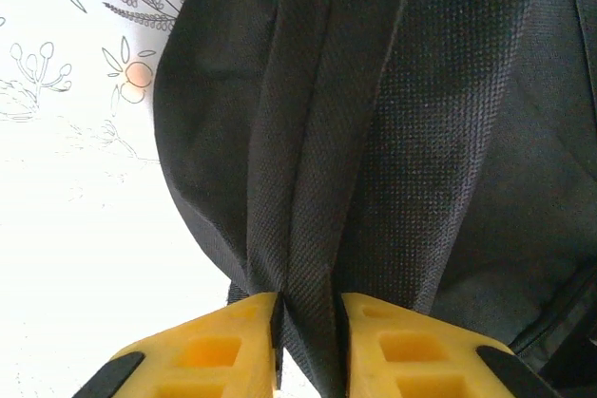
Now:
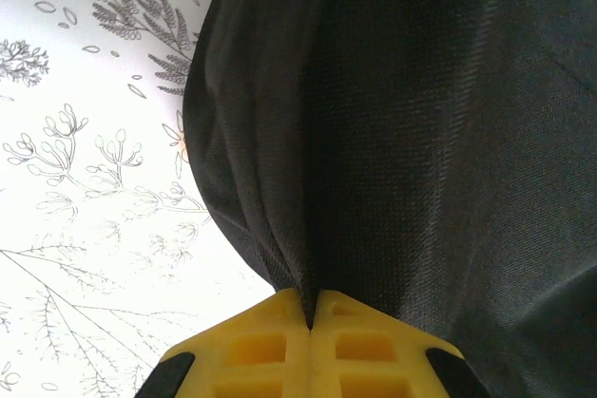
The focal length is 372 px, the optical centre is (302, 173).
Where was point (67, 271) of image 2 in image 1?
out of view
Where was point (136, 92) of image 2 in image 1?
[75, 3]
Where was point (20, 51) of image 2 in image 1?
out of view
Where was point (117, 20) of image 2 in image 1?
out of view
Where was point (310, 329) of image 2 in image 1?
on the gripper
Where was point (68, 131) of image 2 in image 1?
out of view
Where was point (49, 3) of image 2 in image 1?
out of view
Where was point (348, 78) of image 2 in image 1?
moved
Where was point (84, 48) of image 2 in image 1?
out of view
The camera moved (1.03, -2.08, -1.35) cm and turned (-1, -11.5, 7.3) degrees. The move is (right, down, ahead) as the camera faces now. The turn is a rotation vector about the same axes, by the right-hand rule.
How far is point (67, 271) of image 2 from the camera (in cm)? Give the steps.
Match in image 1: out of view, so can't triangulate
Depth by eye ≈ 17.2 cm
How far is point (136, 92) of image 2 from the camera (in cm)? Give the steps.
Match in image 1: (75, 3)
Lens distortion: small
With the camera's turn undone = (75, 3) rotated by (1, 11.5, -7.3) degrees = (148, 35)
Parallax in y = 35 - 92 = -57 px
Pixels from centre = 35 - 173 = -138 px
Depth = (focal length · move down - pixels from centre · move ahead) / parallax = (372 · (-2.08) - (-138) · (-1.35)) / (-57) = (-773.76 - 186.3) / (-57) = -960.06 / (-57) = 16.8 cm
